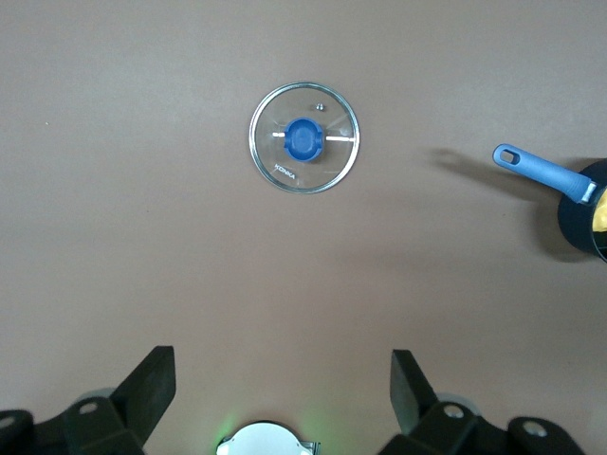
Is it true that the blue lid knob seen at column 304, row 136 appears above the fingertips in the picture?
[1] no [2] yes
[2] yes
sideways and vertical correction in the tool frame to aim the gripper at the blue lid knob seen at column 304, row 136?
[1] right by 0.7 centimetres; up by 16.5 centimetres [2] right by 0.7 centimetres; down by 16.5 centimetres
[1] right by 0.7 centimetres; up by 16.5 centimetres
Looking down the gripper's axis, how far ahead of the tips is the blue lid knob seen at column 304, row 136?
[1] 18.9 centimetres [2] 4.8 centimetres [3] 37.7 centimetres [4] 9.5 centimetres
[3] 37.7 centimetres
